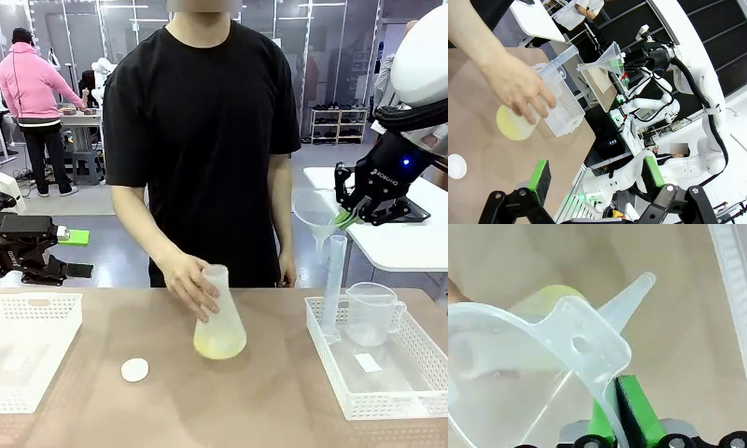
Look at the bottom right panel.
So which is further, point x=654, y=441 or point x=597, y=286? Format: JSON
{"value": "point x=597, y=286"}

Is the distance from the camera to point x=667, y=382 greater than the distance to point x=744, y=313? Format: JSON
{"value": true}

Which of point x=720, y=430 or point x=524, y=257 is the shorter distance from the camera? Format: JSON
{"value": "point x=720, y=430"}

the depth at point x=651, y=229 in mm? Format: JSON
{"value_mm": 469}

